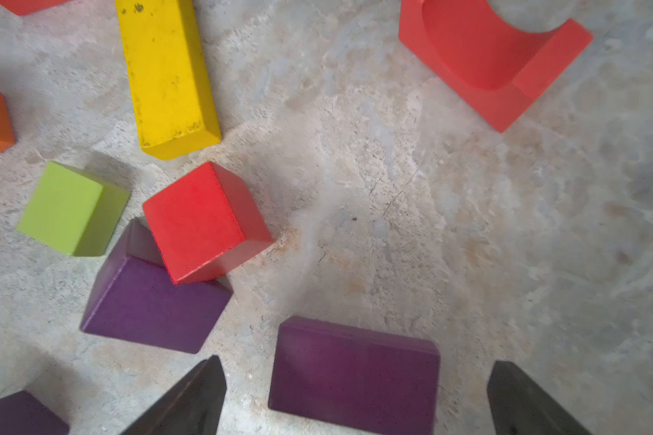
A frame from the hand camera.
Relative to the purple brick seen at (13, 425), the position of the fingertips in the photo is higher.
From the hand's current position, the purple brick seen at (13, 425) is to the left.
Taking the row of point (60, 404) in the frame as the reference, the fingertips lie above it.
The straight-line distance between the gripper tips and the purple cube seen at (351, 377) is 0.3 inches.
